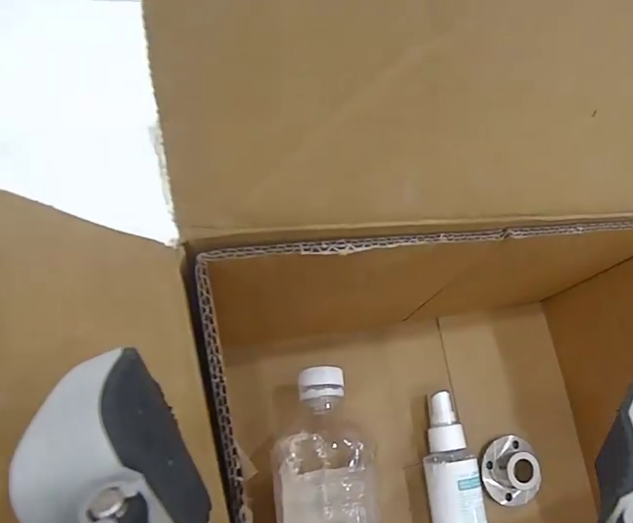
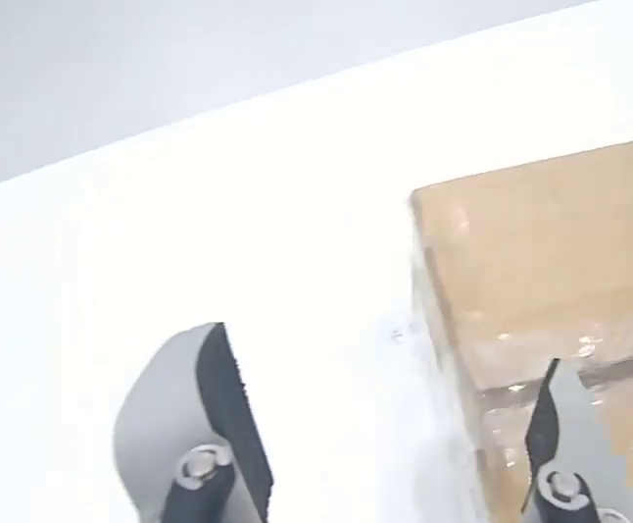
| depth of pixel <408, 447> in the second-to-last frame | 13.1 inches |
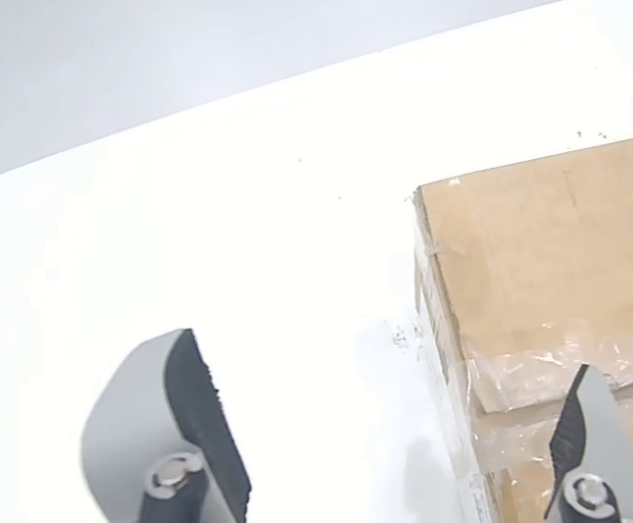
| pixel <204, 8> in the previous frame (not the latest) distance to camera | 58.5 inches |
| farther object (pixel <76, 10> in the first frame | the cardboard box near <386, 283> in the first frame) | Pixel <76, 10> in the first frame |
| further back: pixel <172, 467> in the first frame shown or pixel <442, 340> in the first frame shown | Pixel <442, 340> in the first frame shown |
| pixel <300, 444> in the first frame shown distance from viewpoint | 10.5 inches |
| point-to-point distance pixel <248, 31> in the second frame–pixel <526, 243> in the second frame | 53.6 inches |
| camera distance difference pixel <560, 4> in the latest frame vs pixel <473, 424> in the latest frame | 12.0 inches |
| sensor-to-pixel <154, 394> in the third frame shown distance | 3.7 inches |
